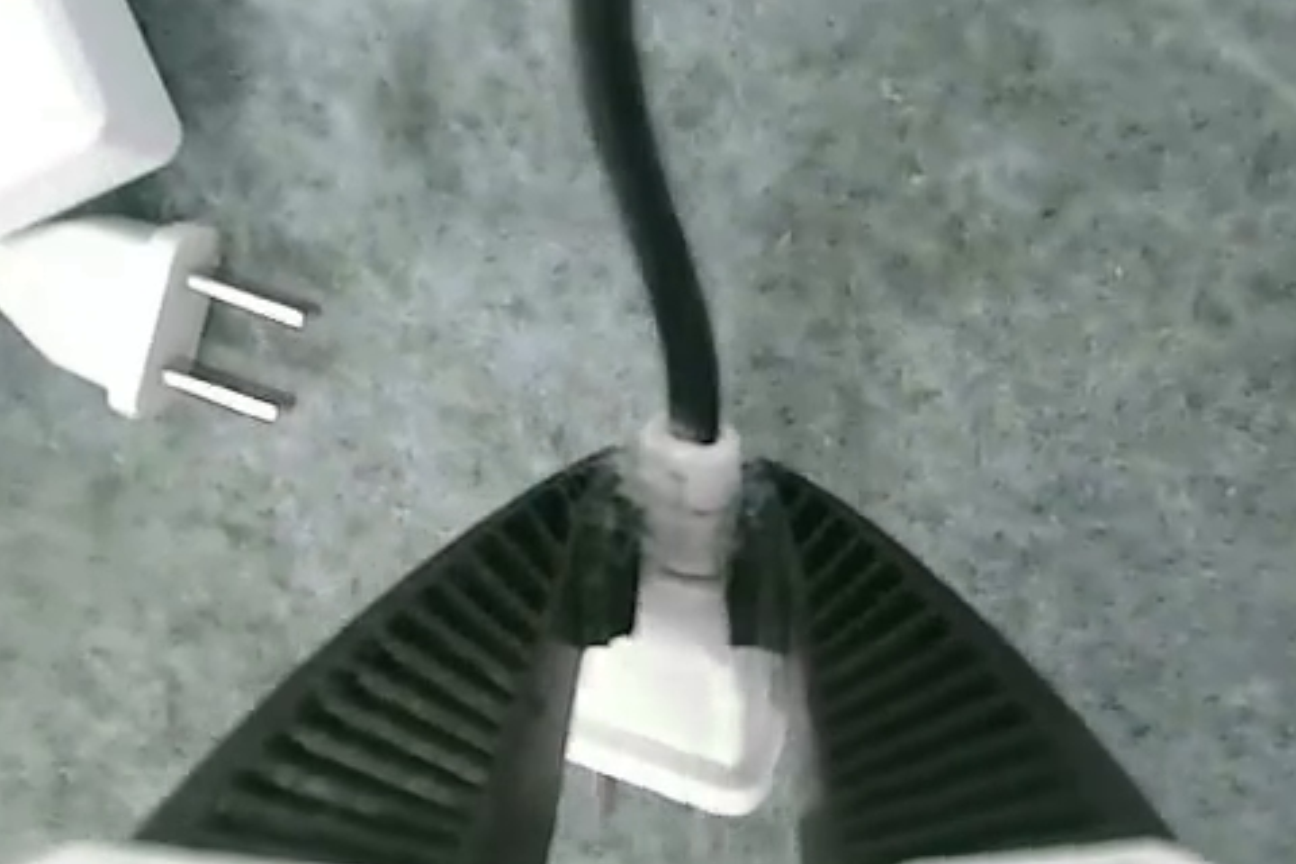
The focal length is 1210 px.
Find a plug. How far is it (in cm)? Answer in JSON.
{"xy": [114, 298], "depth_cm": 14.2}
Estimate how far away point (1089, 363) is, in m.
0.154
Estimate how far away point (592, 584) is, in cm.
11.2
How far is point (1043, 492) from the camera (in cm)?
15.8
